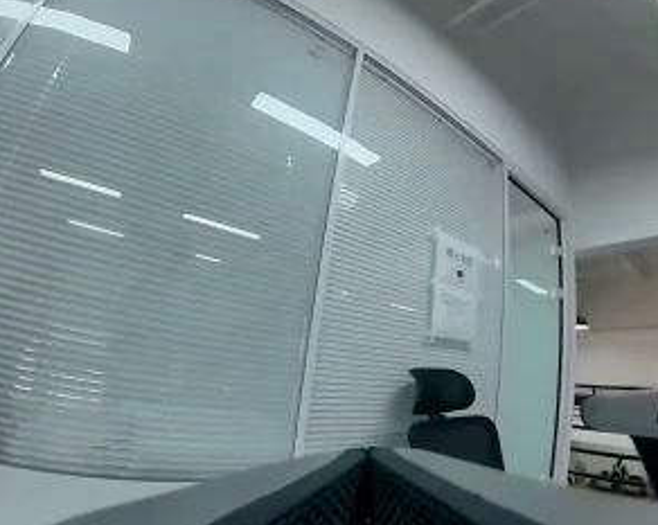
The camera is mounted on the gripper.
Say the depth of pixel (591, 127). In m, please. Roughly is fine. 2.49 meters
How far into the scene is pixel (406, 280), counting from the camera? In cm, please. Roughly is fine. 130 centimeters
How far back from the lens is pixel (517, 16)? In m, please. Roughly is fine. 2.01 meters
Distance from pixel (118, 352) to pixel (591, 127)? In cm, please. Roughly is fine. 369 centimeters
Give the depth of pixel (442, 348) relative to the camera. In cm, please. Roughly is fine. 135 centimeters
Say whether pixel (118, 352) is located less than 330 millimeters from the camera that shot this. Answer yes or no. no
